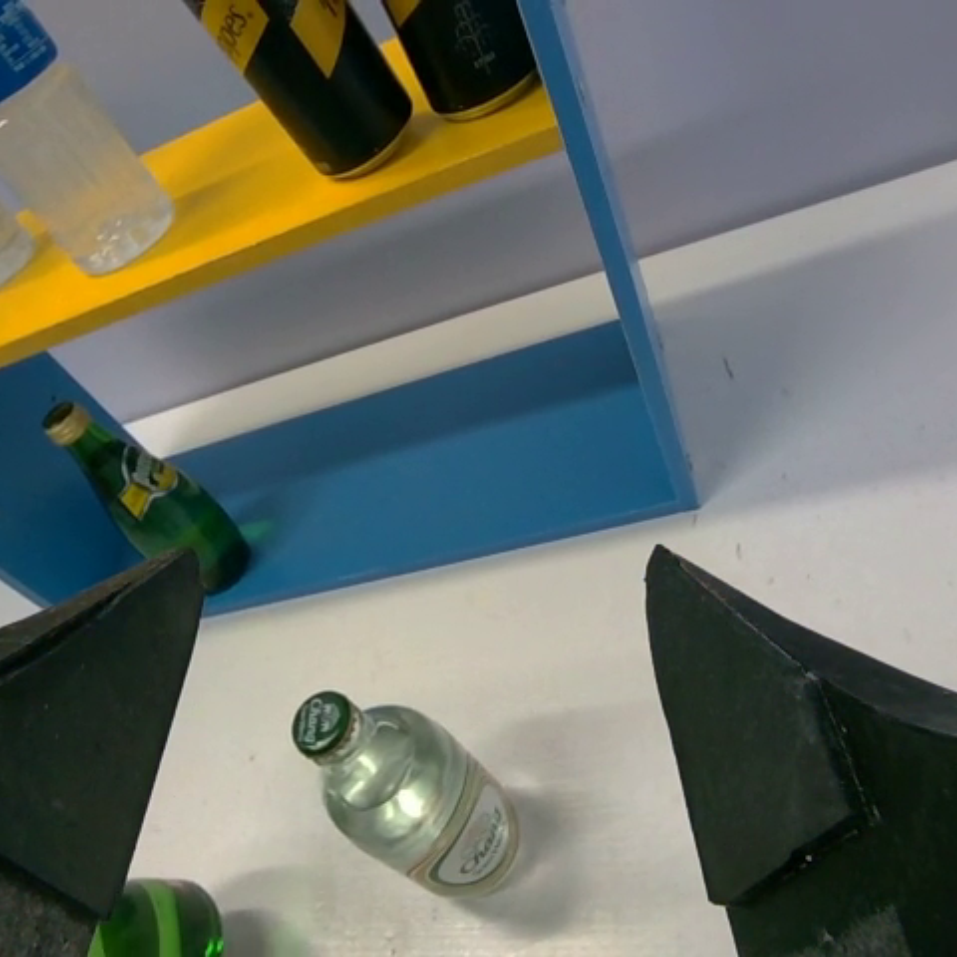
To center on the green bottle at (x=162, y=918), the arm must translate left.
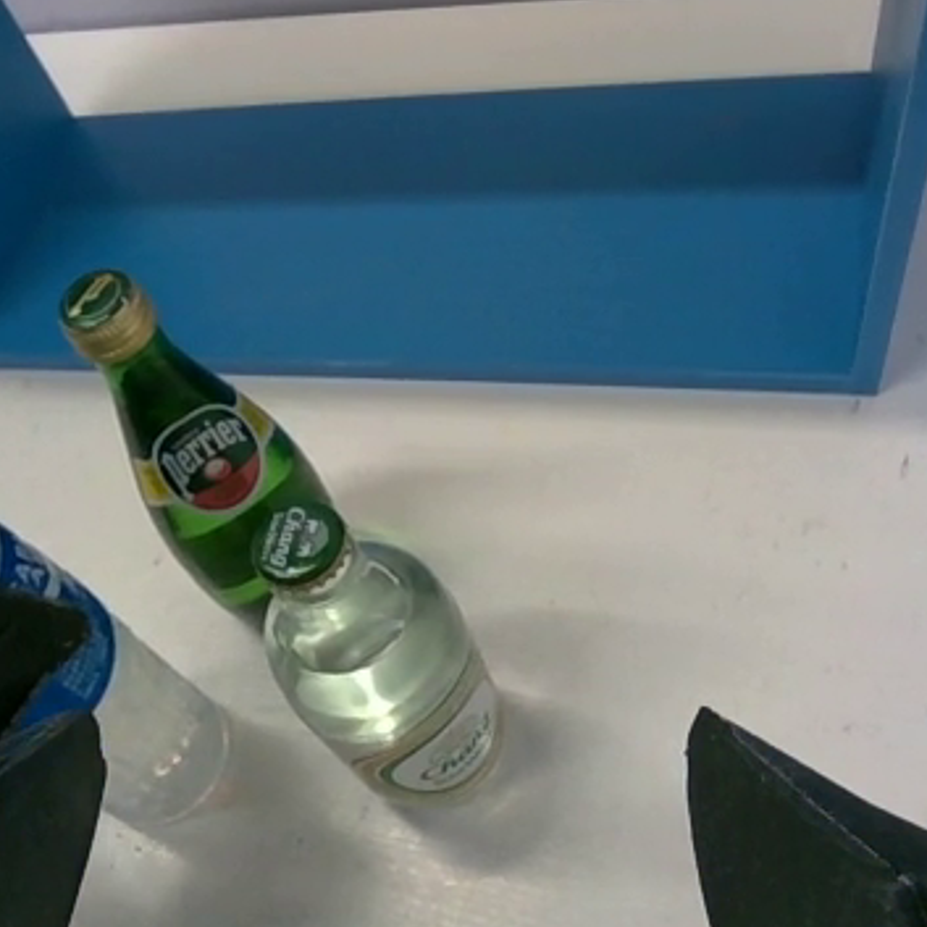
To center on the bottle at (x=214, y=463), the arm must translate left.
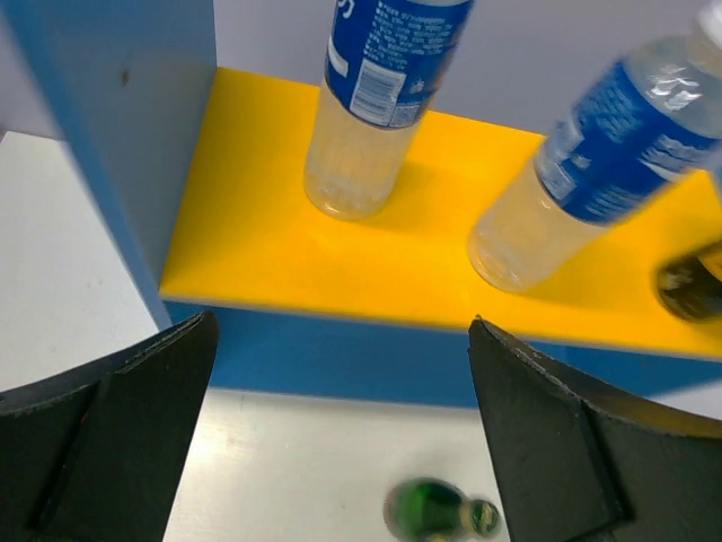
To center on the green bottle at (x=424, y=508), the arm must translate right.
